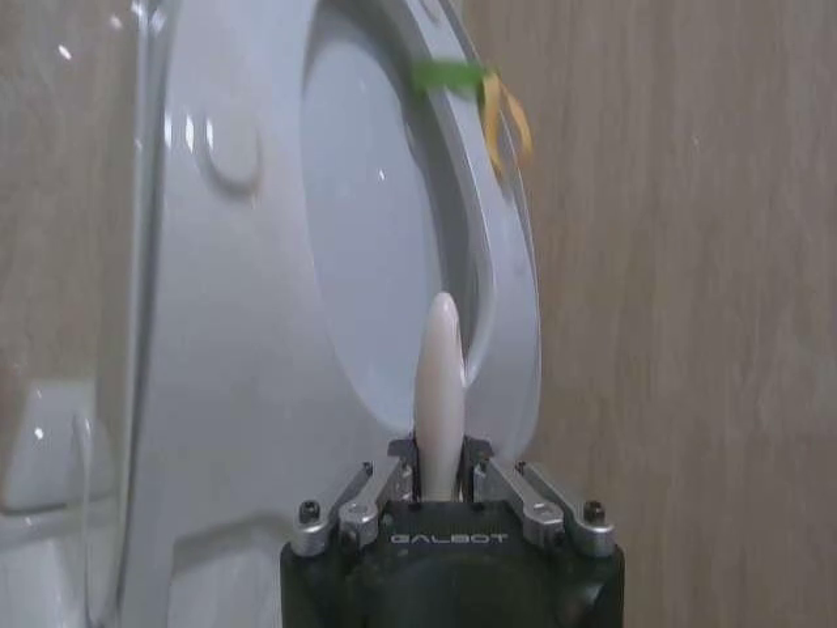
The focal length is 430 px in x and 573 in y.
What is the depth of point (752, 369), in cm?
60.4
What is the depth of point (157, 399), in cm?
19.8
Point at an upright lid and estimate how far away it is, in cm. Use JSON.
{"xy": [260, 289], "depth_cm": 23.0}
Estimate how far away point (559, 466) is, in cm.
79.6
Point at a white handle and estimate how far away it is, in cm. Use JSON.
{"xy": [438, 381], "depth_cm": 18.5}
